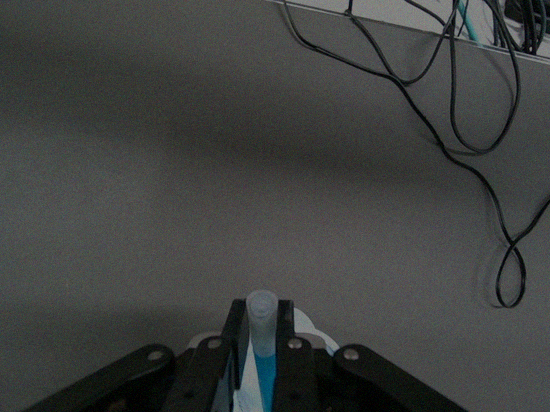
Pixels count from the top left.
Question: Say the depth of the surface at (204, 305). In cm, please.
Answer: The surface at (204, 305) sits about 32.6 cm away.

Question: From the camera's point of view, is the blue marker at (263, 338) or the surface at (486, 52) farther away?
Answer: The farther one is the surface at (486, 52).

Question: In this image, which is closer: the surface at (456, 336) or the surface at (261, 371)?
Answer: It looks like the surface at (261, 371) is nearer.

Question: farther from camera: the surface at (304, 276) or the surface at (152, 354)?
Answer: The surface at (304, 276), it's more distant.

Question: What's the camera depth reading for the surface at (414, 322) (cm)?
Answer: Depth: 35.4 cm.

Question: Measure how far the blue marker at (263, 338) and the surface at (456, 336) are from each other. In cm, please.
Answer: Around 29.0 cm, point to point.

